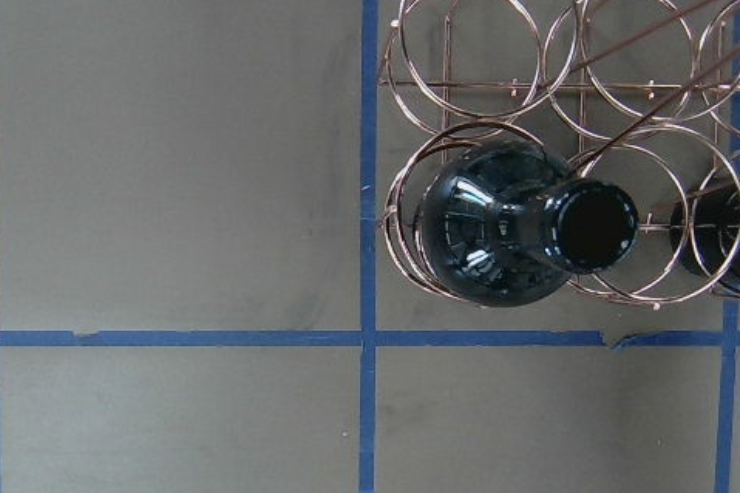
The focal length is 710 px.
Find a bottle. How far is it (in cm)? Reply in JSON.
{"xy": [510, 223], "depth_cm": 26.2}
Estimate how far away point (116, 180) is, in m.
0.45
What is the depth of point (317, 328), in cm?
46.4
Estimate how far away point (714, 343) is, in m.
0.47
